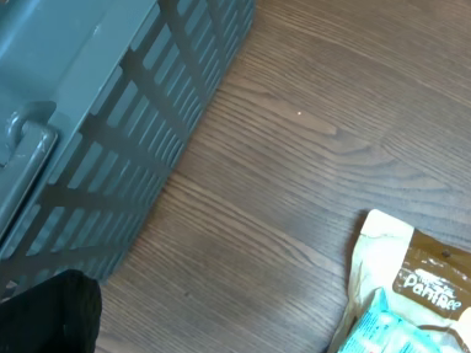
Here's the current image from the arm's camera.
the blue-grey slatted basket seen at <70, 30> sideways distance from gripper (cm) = left 22.9
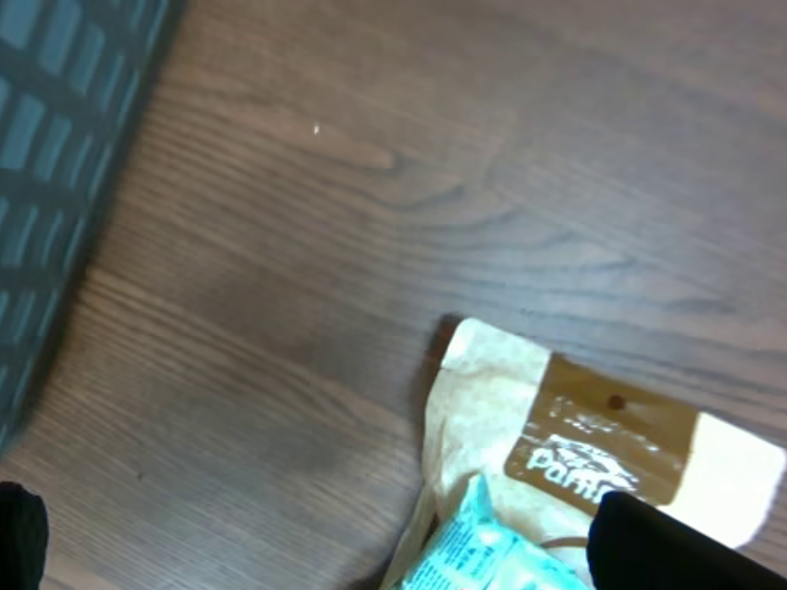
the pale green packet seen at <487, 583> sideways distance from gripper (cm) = right 7.7
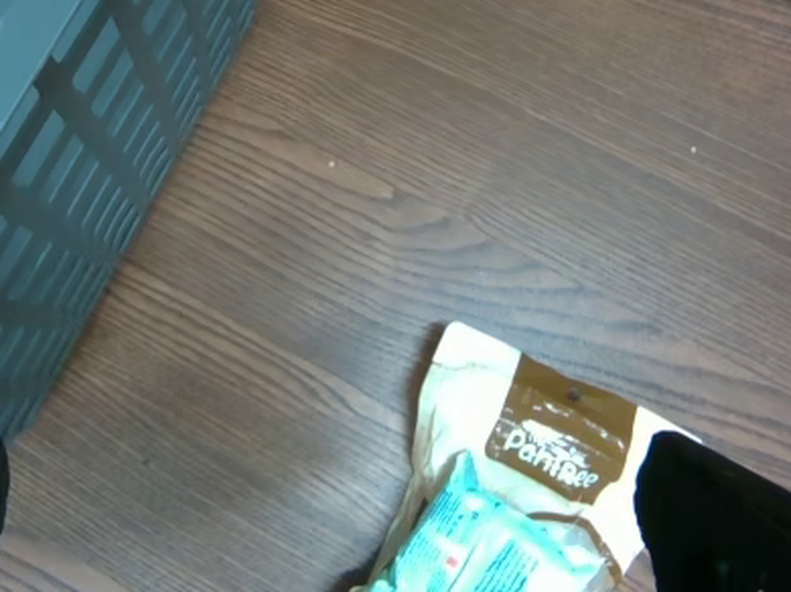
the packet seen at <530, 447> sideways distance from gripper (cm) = right 11.6
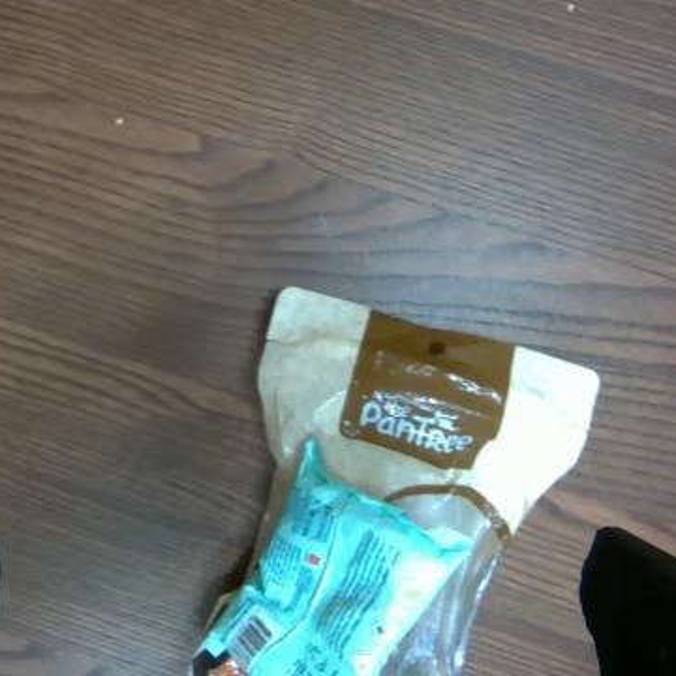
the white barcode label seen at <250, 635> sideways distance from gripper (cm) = left 1.5
